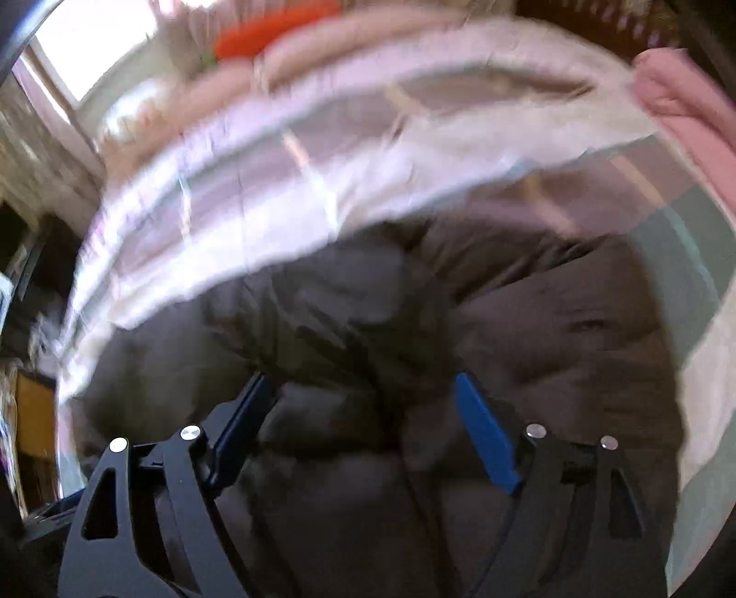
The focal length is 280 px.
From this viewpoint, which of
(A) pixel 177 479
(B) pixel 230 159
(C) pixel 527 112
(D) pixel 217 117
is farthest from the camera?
(D) pixel 217 117

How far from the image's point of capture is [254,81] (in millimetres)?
640

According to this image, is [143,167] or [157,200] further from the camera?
[143,167]

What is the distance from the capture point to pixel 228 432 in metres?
0.075

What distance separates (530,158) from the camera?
292 mm

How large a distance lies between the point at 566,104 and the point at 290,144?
0.530m

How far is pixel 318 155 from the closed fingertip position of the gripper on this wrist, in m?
0.380

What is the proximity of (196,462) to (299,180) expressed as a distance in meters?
0.389

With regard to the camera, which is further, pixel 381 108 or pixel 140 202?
pixel 140 202

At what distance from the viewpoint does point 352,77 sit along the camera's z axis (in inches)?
20.62

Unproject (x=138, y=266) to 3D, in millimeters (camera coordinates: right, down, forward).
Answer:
(-422, -66, 405)

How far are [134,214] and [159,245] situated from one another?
27.7 cm

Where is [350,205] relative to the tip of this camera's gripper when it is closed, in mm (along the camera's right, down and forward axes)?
(-17, -150, 193)

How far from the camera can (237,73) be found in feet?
2.161

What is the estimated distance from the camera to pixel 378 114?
1.342 ft

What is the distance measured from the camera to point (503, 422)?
7.6 centimetres

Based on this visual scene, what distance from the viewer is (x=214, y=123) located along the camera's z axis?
63.8 centimetres

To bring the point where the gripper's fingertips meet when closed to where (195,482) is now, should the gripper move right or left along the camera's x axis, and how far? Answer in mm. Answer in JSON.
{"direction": "left", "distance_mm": 42}

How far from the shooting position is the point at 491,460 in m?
0.073

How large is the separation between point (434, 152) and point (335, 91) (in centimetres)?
36.3

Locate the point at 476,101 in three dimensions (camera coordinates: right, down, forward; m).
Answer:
(0.197, -0.348, 0.374)

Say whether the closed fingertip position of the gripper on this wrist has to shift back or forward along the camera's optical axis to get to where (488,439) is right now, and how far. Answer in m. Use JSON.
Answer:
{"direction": "back", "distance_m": 0.052}

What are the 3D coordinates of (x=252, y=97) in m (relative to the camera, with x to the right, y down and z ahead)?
(-0.338, -0.618, 0.647)

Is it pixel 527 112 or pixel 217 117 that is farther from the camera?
pixel 217 117

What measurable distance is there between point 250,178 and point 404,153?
0.255 metres

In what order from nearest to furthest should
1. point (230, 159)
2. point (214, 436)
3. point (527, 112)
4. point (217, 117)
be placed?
point (214, 436), point (527, 112), point (230, 159), point (217, 117)

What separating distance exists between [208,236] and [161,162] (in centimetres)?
57.8
